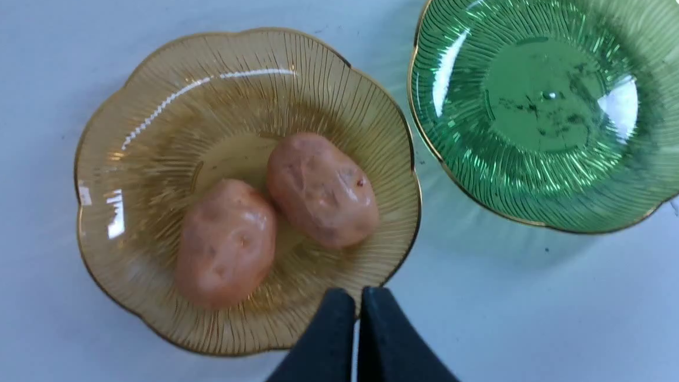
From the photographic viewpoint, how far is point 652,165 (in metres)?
0.425

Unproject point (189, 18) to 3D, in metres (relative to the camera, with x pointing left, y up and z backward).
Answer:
(0.121, 0.140, -0.433)

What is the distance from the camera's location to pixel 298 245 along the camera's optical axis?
0.407 metres

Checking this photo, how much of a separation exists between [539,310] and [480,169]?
0.123 metres

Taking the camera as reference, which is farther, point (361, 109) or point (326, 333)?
point (361, 109)

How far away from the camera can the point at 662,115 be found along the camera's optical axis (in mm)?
426

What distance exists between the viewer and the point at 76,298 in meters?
0.396

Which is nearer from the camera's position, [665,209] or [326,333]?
[326,333]

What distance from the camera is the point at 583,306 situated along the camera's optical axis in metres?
0.423

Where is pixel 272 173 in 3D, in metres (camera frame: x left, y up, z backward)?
(0.046, 0.012, -0.363)

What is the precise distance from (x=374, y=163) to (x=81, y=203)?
0.208 metres

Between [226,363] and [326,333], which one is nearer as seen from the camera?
[326,333]

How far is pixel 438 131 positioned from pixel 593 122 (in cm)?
14.0

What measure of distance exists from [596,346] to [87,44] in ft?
1.537

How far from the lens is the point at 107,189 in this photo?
0.377 meters

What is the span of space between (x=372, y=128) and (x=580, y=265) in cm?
20.5

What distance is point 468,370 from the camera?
40.8 cm

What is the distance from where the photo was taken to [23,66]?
1.366 feet

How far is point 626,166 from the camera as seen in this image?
431 mm

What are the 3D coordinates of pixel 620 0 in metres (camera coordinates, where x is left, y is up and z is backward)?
(-0.225, 0.152, -0.422)

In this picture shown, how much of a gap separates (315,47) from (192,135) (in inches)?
4.45
